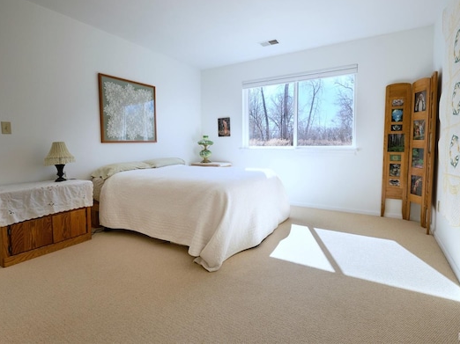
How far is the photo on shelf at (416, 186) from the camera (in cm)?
312.1
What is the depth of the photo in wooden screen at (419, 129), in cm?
306.2
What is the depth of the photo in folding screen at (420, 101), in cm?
303.7
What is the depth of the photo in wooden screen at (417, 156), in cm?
309.4
